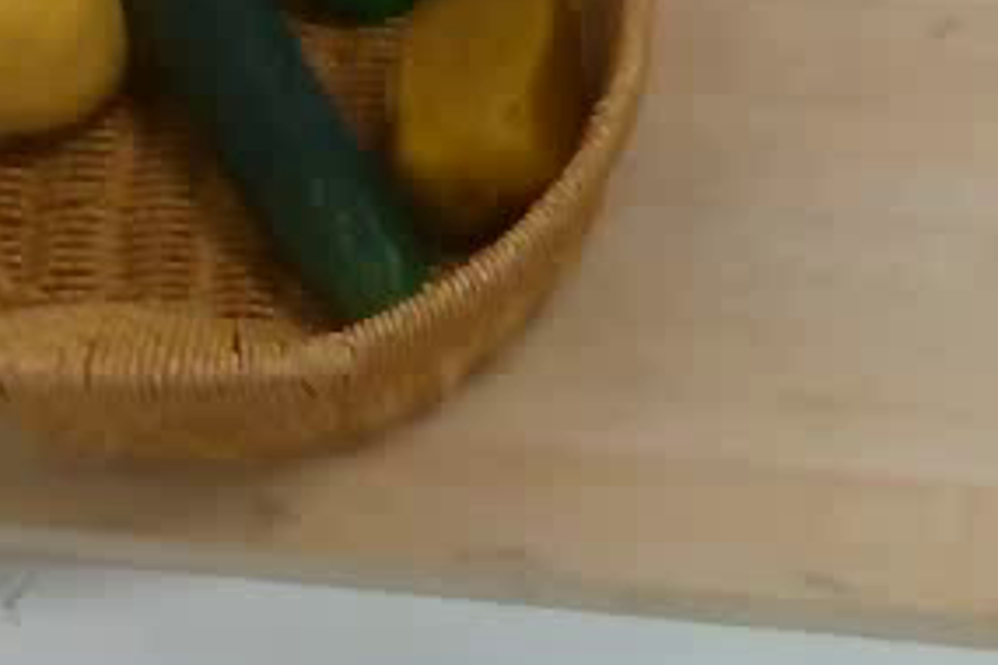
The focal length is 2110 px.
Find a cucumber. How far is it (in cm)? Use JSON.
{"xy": [201, 5], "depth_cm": 63.7}
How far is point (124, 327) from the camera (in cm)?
53.1
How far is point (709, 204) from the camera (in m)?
0.685
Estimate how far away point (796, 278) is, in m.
0.670
